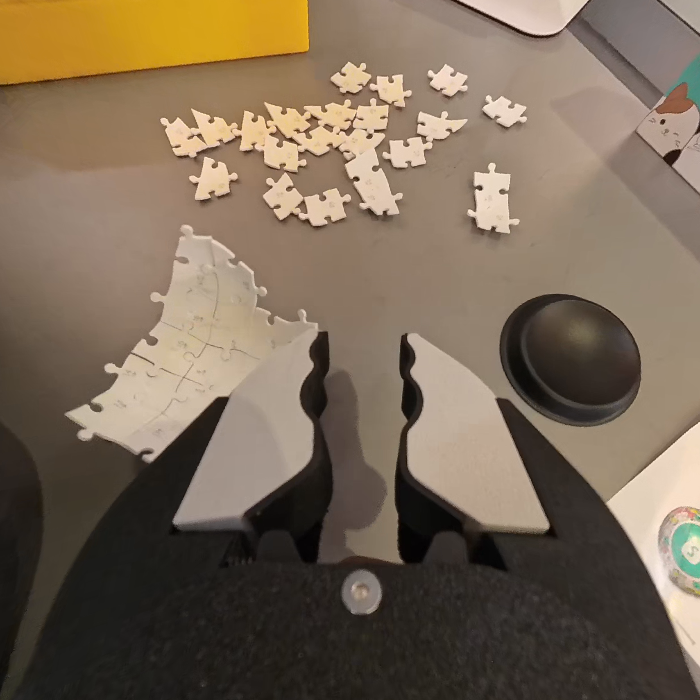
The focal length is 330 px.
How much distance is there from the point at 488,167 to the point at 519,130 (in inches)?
2.43

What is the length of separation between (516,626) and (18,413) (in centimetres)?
27.4

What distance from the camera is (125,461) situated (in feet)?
0.641

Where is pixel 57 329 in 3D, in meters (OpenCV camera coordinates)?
(-0.188, -0.013, 0.225)

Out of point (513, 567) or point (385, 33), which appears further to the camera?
point (385, 33)

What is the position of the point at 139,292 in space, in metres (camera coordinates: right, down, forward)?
(-0.142, -0.038, 0.233)

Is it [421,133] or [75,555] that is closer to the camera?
[75,555]

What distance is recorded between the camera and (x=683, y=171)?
25.9 centimetres

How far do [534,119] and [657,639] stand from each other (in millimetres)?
360

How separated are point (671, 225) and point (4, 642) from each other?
490mm

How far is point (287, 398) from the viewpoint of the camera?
9.2 centimetres

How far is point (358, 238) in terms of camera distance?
247 millimetres

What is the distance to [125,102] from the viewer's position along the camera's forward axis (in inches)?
11.61

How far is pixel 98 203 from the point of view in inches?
10.21

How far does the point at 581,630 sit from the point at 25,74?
47.0 cm

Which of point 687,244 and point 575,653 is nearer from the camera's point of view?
point 575,653

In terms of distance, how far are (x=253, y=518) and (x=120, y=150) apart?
32.8cm

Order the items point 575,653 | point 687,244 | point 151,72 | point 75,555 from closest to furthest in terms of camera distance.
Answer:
point 575,653 → point 75,555 → point 687,244 → point 151,72

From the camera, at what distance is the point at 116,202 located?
260 mm

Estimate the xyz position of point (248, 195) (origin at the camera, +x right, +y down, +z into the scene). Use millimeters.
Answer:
(-76, -117, 261)

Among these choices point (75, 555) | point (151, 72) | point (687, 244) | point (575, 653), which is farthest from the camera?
point (151, 72)

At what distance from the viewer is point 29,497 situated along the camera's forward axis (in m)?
0.189

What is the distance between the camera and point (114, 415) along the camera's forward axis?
17.3cm
